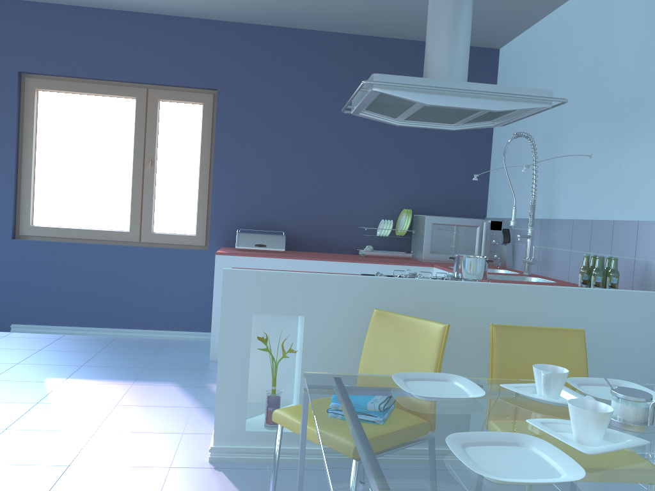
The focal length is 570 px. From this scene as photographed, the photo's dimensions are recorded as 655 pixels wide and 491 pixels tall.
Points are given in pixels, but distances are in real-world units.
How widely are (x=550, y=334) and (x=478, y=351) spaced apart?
18.6 inches

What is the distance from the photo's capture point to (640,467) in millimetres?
1112

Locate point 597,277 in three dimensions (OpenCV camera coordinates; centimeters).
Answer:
(127, 15, 266)

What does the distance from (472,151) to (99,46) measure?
303 cm

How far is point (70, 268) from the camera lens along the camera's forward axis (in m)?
4.37

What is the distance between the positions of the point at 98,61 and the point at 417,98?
2.96 m

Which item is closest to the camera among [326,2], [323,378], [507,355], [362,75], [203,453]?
[323,378]

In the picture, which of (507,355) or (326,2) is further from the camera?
(326,2)

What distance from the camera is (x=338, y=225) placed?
457 cm

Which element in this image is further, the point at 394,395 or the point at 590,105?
the point at 590,105

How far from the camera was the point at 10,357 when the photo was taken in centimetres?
368

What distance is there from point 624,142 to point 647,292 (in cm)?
85

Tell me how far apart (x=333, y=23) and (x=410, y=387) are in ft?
11.3

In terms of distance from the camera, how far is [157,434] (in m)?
2.59

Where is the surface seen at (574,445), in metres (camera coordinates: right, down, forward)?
(0.50, 0.41, 1.15)

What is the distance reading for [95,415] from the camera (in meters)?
2.77

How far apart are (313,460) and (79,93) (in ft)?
11.2

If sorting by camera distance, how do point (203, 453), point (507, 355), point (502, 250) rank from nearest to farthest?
point (507, 355)
point (203, 453)
point (502, 250)

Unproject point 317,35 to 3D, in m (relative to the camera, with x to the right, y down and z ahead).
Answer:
(-0.08, -1.66, 4.47)

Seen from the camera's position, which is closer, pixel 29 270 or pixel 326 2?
pixel 326 2

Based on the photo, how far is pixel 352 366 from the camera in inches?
94.2

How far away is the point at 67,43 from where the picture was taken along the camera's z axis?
14.0 feet

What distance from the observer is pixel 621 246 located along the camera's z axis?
9.42 feet
